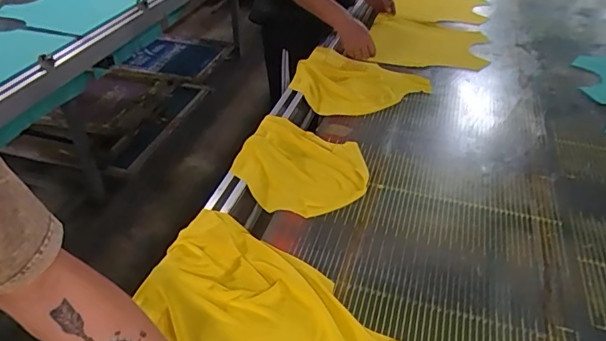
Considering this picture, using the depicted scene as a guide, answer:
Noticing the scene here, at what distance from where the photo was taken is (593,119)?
4.129 feet

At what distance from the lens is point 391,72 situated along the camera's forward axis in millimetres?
1484

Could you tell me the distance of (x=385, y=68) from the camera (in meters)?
1.51

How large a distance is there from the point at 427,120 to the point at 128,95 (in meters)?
1.57

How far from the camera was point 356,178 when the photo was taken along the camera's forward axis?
3.319 ft

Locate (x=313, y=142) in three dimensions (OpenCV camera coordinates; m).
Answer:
(0.025, -0.068, 1.122)

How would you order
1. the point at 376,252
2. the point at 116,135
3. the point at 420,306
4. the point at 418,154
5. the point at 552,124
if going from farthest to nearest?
1. the point at 116,135
2. the point at 552,124
3. the point at 418,154
4. the point at 376,252
5. the point at 420,306

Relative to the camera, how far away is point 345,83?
1423 millimetres

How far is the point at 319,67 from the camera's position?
1486mm

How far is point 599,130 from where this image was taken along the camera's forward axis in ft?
3.94

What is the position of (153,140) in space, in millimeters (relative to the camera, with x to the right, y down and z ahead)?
(-751, -149, 2354)

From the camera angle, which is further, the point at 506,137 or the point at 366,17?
the point at 366,17

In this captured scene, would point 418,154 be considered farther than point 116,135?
No

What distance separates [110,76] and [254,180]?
1739mm

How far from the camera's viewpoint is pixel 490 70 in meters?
1.54

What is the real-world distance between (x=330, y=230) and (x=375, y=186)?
0.16 metres

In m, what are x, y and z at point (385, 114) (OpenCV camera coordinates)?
(0.231, -0.157, 1.305)

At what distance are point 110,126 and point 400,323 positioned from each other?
1622 millimetres

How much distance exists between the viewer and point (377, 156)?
1101 mm

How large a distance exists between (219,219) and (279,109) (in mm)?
525

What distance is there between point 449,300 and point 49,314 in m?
0.59

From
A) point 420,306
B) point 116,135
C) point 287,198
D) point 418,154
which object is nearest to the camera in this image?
point 420,306

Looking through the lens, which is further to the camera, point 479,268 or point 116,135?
point 116,135
